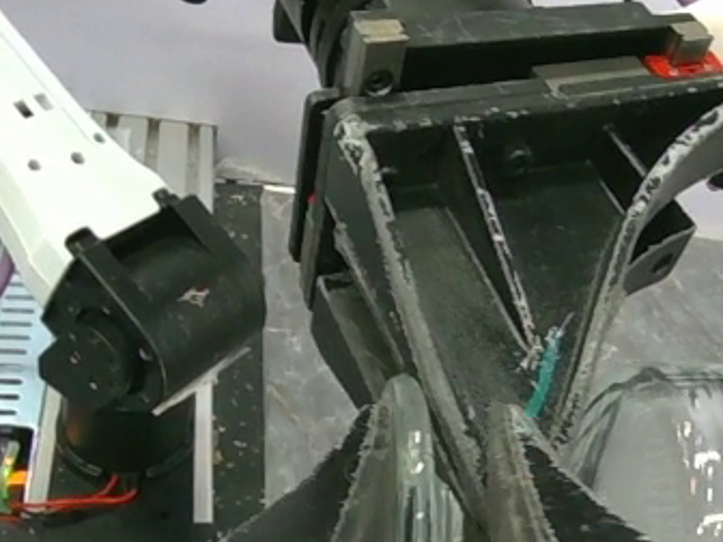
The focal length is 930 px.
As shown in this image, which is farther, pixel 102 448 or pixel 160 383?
pixel 102 448

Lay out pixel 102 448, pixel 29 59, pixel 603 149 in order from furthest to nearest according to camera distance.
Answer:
pixel 102 448 → pixel 29 59 → pixel 603 149

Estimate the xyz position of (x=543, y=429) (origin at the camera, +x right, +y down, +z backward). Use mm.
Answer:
(32, 27, -157)

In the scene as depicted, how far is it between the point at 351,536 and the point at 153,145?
0.649 metres

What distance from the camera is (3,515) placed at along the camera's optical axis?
1.502 ft

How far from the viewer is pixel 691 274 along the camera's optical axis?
28.84 inches

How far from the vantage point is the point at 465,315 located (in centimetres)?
17.2

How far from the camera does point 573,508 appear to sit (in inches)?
3.78

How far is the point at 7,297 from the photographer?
0.566 meters

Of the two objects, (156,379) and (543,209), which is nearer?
(543,209)

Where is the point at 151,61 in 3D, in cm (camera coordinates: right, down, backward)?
(-15.1, -15.3, -70.7)

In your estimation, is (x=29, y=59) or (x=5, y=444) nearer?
(x=29, y=59)

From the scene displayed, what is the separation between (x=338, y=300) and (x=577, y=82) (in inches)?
2.74

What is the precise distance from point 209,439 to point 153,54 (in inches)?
12.48

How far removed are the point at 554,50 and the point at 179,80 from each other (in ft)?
1.823

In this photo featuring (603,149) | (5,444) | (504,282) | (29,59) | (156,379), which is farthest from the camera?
(5,444)

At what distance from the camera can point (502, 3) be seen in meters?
0.223

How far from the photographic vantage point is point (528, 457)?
113mm

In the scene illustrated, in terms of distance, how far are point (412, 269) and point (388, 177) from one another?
0.076 ft

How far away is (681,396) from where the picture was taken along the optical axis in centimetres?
15.0

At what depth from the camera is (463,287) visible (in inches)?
6.93

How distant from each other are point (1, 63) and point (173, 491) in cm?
22.0

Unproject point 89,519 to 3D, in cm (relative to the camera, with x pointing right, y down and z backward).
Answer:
(-13.1, 12.1, -46.1)
